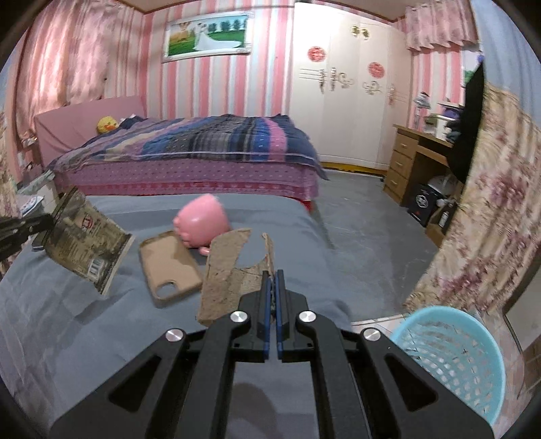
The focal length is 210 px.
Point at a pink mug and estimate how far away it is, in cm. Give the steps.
Pixel: (203, 225)
Endpoints: (183, 243), (220, 202)
Size in pixels = sqrt((220 - 183)^2 + (243 - 202)^2) = 55 px
Actual size ≈ 8.5 cm
Depth = focal length * actual size / size in pixels = 210 * 8.5 / 55 = 32.5 cm
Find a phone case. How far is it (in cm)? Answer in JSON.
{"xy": [169, 267], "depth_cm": 27.5}
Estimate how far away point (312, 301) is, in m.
0.242
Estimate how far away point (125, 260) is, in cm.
27.8
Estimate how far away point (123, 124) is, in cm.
184.7
